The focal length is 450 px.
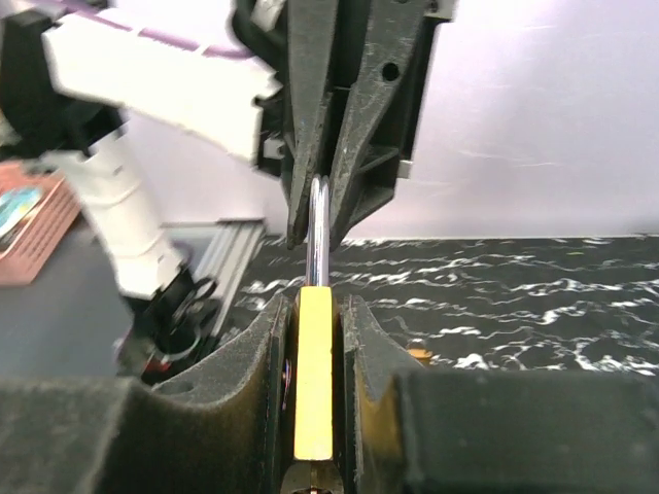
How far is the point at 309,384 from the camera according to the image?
0.10 meters

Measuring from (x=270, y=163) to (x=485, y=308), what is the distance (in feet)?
1.41

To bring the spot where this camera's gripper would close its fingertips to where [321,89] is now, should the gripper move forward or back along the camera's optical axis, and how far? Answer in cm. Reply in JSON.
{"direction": "forward", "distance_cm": 3.8}

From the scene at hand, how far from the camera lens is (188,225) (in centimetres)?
91.4

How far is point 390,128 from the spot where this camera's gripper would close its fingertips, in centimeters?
11.0

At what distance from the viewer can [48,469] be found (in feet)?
0.10

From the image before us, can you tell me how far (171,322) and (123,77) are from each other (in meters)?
0.33

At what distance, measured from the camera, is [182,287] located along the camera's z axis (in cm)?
58.5

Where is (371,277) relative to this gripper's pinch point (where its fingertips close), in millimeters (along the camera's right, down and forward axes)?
(72, 30, 575)

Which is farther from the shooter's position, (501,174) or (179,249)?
(179,249)

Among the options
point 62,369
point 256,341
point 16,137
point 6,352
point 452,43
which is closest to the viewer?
point 256,341

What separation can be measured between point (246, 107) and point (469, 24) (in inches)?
16.47

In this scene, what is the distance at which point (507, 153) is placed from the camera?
0.71 metres

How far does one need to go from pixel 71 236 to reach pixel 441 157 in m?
0.76

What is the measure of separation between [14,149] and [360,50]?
39.0 cm

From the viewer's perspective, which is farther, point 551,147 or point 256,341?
point 551,147

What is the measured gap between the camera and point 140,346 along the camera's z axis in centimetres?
66.2

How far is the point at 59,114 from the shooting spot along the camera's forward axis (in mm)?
390

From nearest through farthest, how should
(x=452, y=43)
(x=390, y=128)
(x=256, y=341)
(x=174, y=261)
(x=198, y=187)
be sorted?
1. (x=256, y=341)
2. (x=390, y=128)
3. (x=174, y=261)
4. (x=452, y=43)
5. (x=198, y=187)

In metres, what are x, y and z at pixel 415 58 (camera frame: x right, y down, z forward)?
(0.040, -0.088, 0.208)

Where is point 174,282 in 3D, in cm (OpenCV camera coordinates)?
(-19.6, 4.5, 57.0)

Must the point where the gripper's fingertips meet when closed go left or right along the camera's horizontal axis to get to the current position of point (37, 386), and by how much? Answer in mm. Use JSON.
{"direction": "left", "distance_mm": 18}

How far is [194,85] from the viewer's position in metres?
0.34

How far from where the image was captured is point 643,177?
2.311 feet

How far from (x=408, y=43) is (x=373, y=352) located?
0.14 metres

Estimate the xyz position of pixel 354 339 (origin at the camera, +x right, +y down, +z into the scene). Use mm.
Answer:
(6, 21, 102)

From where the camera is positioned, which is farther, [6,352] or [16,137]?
[6,352]
